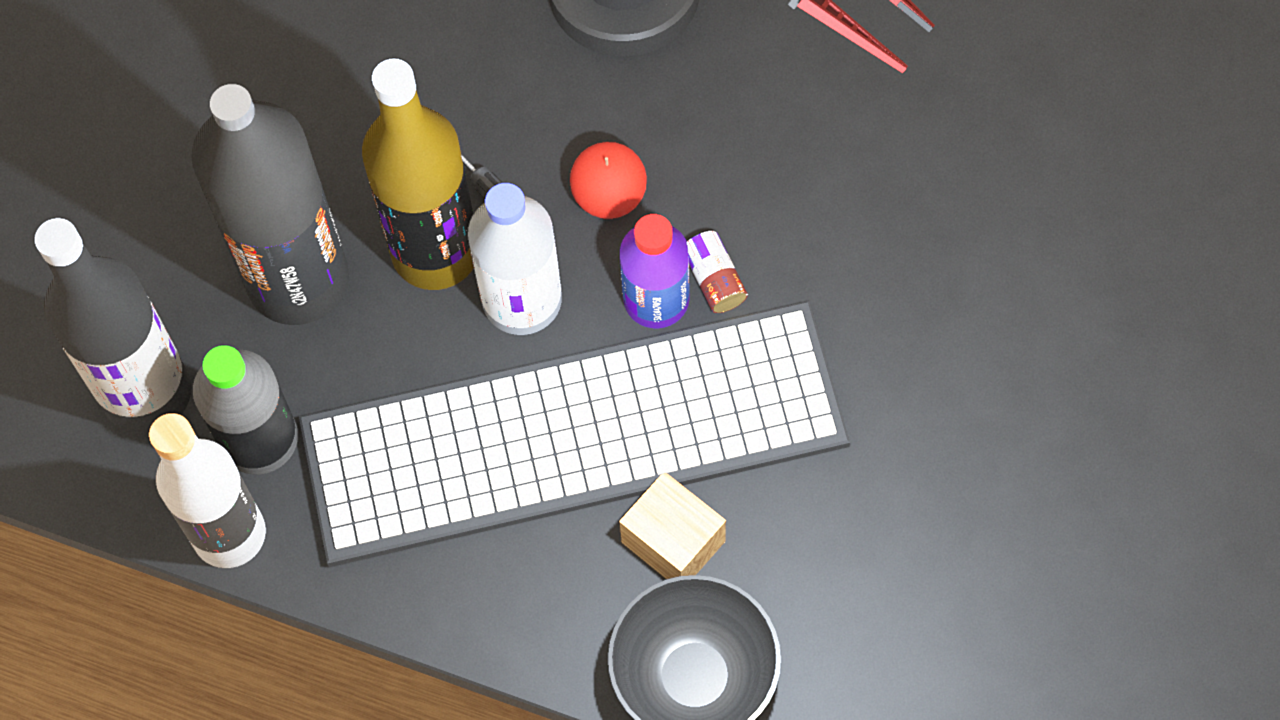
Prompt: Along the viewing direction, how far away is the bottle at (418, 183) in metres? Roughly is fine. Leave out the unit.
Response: 1.9

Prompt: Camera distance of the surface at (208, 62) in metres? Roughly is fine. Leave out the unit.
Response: 2.1

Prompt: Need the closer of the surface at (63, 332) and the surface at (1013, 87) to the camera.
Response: surface at (63, 332)

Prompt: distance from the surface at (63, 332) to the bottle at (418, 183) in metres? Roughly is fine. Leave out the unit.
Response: 0.3

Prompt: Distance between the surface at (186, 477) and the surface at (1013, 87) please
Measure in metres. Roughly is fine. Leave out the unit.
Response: 0.8

